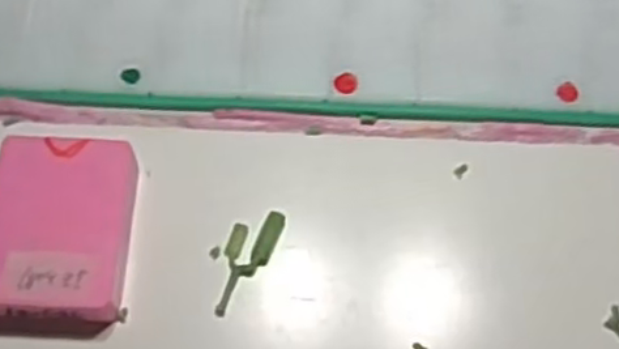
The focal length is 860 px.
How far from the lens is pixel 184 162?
36.6 centimetres

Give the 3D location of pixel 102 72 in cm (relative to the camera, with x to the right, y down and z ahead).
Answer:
(-9.0, -4.4, 37.6)

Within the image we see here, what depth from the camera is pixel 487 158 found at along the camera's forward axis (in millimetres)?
370

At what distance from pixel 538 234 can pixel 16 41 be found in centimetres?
24.1

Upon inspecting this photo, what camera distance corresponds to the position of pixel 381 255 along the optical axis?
1.149 ft

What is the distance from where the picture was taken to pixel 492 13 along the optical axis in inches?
15.38

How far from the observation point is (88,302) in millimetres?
321

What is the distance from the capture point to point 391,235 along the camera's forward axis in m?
0.354

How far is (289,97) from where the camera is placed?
14.84 inches

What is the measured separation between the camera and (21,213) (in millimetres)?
337

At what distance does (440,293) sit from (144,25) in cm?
17.6

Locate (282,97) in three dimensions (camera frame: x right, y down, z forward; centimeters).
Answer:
(-1.2, -3.3, 37.6)

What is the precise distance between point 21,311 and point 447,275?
167 mm

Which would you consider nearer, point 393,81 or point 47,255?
point 47,255

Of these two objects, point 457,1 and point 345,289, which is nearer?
point 345,289

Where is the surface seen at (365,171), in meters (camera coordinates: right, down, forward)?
(0.024, -0.001, 0.367)

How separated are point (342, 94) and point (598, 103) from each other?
111mm

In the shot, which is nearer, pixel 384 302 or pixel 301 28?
pixel 384 302

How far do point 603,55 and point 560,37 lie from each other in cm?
2.0

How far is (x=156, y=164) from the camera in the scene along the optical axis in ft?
1.200

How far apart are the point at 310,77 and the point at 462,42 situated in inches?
2.76
